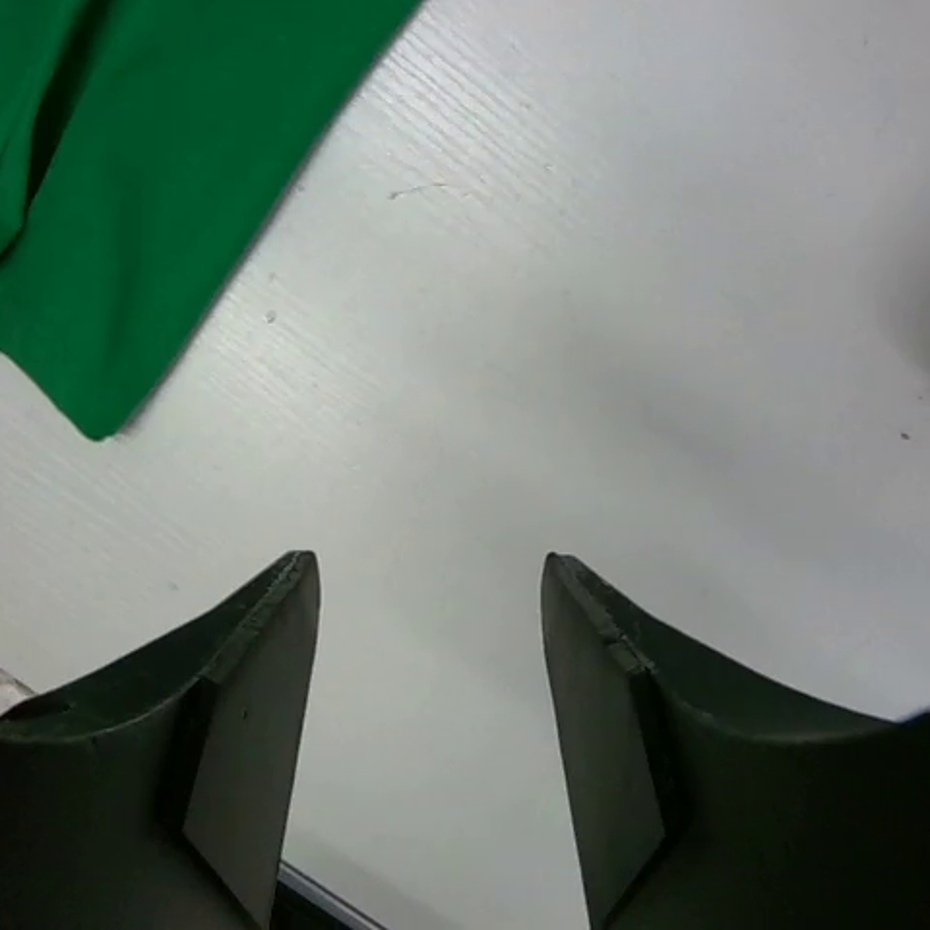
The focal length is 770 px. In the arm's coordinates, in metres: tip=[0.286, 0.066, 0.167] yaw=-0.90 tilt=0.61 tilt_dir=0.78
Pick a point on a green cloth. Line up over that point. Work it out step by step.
Green cloth: pixel (74, 163)
Spot straight below the gripper: (466, 413)
Error right in the picture ≈ -0.151 m
Error up in the picture ≈ 0.099 m
Picture right, in the arm's axes = (cos(yaw), sin(yaw)) = (cos(-0.90), sin(-0.90)) = (0.622, -0.783)
Picture up, in the arm's axes = (-sin(yaw), cos(yaw)) = (0.783, 0.622)
Move = error right * picture right + error up * picture up = -0.151 * (0.622, -0.783) + 0.099 * (0.783, 0.622) = (-0.016, 0.180) m
Goal = tip + move = (0.286, 0.066) + (-0.016, 0.180) = (0.270, 0.246) m
Length of the move = sqrt((-0.016)^2 + 0.180^2) = 0.181 m
Lined up before the move (within 0.02 m)? 0.181 >= 0.02, so no
